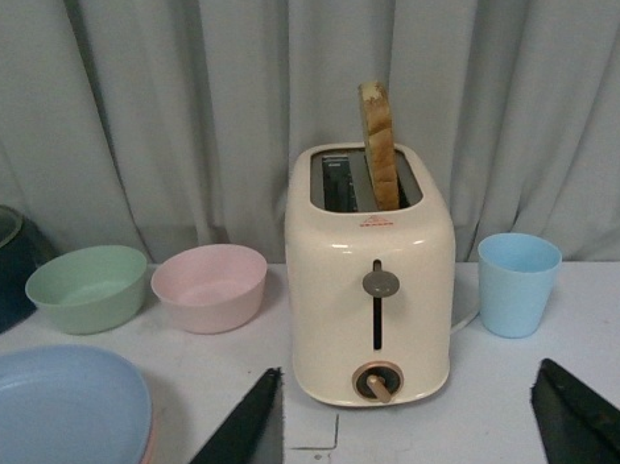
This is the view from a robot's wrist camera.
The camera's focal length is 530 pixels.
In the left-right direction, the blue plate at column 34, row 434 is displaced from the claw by 24.9 cm left.
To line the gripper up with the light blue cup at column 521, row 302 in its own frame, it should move 15.4 cm right and 20.6 cm down.
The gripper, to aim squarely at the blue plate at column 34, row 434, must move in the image down.
